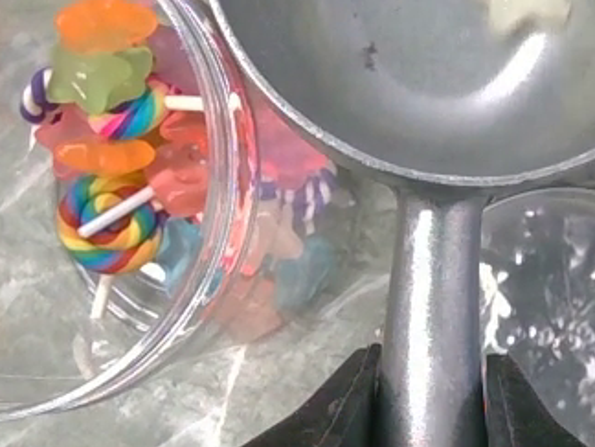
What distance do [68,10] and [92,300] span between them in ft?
0.278

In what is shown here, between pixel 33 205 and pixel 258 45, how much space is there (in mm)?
130

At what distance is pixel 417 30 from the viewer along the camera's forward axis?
0.495 ft

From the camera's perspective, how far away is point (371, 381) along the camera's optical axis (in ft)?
0.419

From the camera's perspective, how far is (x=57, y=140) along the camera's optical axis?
8.41 inches

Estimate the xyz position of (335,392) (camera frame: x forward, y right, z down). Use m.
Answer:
(0.119, 0.006, 0.025)

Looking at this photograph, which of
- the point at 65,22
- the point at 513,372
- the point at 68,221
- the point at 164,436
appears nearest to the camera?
the point at 513,372

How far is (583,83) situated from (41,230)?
0.534ft

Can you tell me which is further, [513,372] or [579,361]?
[579,361]

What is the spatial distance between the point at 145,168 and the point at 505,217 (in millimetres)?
93

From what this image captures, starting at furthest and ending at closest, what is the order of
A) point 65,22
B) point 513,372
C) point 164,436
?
1. point 164,436
2. point 65,22
3. point 513,372

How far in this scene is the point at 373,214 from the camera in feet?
0.721

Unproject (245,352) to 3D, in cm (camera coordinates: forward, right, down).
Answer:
(22.9, -1.4, 3.6)

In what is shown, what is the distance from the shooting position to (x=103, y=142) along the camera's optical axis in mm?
207

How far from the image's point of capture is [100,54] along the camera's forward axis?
0.200m

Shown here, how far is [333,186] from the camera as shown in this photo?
210mm

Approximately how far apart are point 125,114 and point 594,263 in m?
0.125

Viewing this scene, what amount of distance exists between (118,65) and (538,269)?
0.382 feet

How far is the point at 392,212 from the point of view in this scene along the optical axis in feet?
0.716

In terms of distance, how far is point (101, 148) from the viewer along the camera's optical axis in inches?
8.11

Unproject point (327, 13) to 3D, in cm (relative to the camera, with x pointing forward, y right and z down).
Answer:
(14.9, 0.6, -3.8)

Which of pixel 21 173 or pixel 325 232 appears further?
pixel 21 173

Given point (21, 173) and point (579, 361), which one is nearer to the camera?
point (579, 361)
